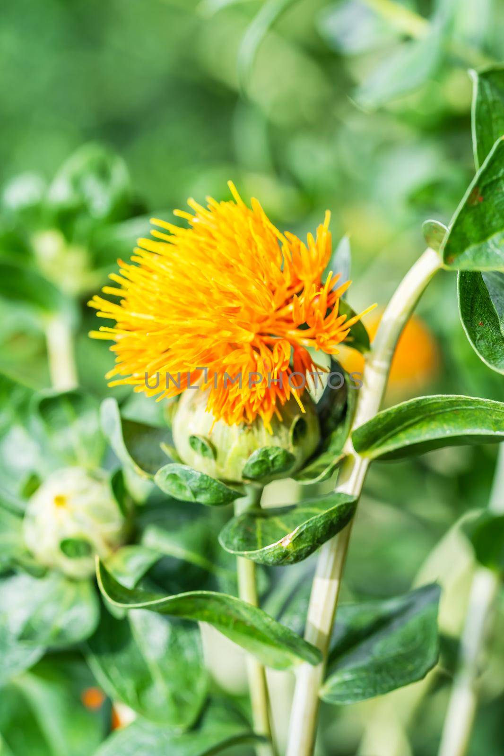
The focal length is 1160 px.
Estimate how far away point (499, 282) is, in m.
0.17
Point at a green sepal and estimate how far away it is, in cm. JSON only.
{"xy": [268, 463], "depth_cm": 17.2}
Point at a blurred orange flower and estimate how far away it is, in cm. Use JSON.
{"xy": [405, 357], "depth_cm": 30.4}
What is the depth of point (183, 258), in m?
0.17
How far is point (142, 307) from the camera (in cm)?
17.4
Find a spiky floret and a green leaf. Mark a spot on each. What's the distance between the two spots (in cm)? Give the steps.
Spiky floret: pixel (223, 309), depth ≈ 16.8 cm
Green leaf: pixel (221, 618), depth ≈ 17.6 cm
Gap across the image ≈ 4.7 cm
Depth gap = 17.6 - 16.8 = 0.8 cm
Total distance = √(gap across the image² + depth gap²) = √(4.7² + 0.8²) = 4.8 cm
